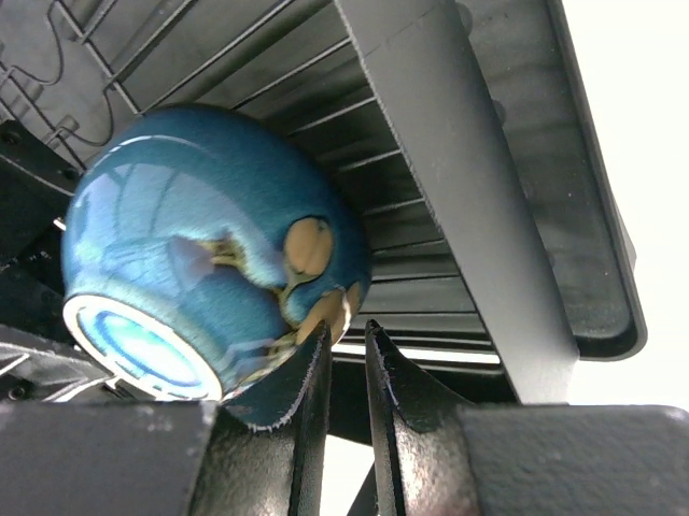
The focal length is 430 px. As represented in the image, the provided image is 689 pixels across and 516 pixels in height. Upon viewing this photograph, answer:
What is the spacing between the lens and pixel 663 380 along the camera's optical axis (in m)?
0.212

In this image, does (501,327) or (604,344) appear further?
(604,344)

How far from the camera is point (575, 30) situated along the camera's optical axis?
0.454 ft

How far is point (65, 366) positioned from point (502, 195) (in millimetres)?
185

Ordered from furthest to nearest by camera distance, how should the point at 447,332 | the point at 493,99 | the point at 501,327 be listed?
the point at 447,332
the point at 493,99
the point at 501,327

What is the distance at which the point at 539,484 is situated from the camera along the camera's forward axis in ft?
0.098

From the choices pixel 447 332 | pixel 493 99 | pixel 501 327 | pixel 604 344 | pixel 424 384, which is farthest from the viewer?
pixel 447 332

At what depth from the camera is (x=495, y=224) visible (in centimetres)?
11.5

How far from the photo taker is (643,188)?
6.29 inches

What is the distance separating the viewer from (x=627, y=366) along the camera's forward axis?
0.217 m

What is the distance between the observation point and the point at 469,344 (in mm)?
204

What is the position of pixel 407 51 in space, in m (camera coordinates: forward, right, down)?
(0.085, 0.011, -0.043)

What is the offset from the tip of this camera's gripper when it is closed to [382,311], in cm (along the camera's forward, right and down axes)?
(8.1, 1.7, 0.7)

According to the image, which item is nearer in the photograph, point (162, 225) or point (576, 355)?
point (162, 225)

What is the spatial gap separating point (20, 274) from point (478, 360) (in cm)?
24.1

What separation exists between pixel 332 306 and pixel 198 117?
76 mm

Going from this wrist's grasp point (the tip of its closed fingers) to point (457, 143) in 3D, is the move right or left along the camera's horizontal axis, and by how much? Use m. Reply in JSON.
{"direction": "right", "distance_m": 0.026}

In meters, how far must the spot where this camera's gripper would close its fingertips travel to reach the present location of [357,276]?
0.017

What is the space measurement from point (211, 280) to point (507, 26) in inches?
4.30

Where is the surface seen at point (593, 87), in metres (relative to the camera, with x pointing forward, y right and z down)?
(0.147, 0.084, -0.062)

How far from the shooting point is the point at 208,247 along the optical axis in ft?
0.396

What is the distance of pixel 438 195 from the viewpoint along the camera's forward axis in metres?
0.090

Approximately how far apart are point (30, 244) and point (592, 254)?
0.891 ft

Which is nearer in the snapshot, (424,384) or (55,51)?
(424,384)

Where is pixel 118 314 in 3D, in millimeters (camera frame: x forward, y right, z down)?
(116, -64, 14)

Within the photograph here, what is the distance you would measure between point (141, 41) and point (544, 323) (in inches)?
8.14

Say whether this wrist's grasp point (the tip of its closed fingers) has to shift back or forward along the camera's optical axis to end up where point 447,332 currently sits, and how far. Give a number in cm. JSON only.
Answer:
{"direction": "forward", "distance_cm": 6.6}
